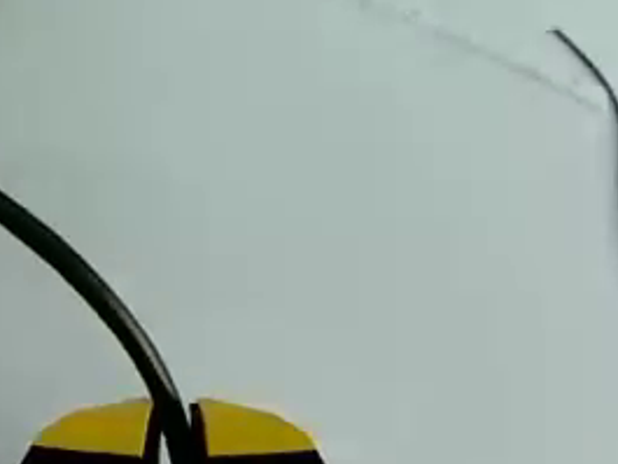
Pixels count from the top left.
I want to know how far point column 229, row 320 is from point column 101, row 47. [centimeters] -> ~29.4 centimeters
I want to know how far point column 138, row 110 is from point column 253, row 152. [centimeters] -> ~9.4 centimeters
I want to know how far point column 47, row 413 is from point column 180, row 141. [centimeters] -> ~19.9 centimeters
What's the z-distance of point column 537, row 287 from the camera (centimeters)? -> Point column 537, row 287 sits about 28.0 centimeters away.
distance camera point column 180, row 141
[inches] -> About 12.6 inches.
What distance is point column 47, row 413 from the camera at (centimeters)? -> Somewhere near 18.9 centimeters.
